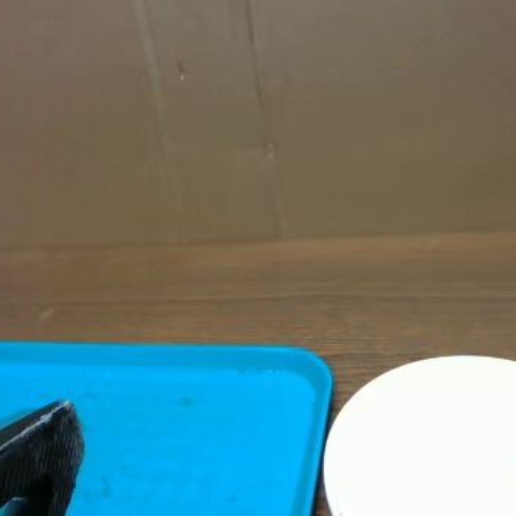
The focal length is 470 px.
Looking at the image, does the turquoise tray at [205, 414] sit to the right of the end effector?
A. No B. Yes
A
What forward advance puts the fingertips level with the turquoise tray?
A. 0.11 meters B. 0.04 meters C. 0.06 meters D. 0.20 meters
D
